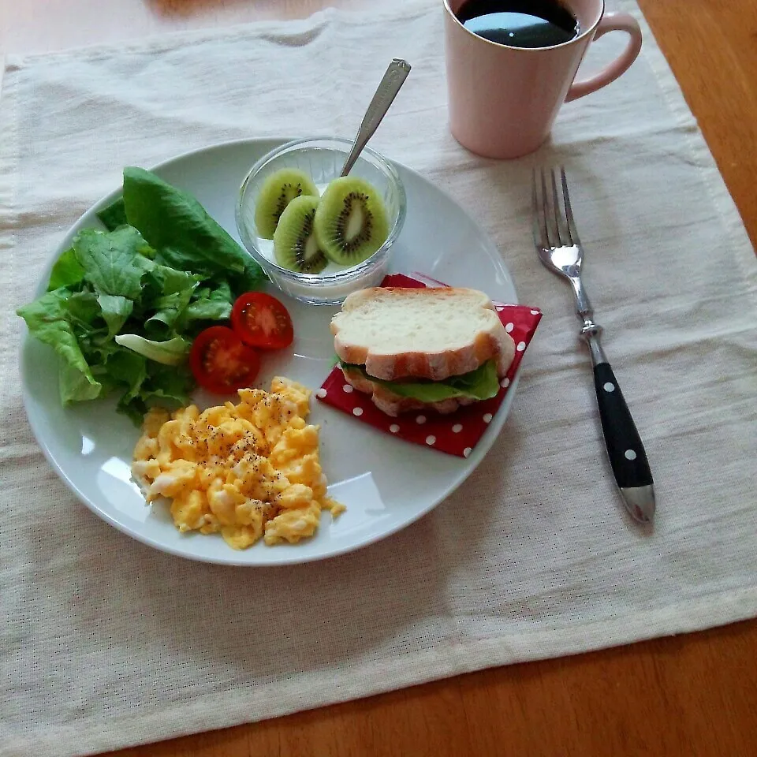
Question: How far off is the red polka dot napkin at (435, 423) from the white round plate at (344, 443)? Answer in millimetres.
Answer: About 48 mm.

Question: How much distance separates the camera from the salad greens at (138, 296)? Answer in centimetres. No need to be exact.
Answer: About 52 cm.

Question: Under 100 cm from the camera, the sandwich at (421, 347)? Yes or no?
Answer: Yes.

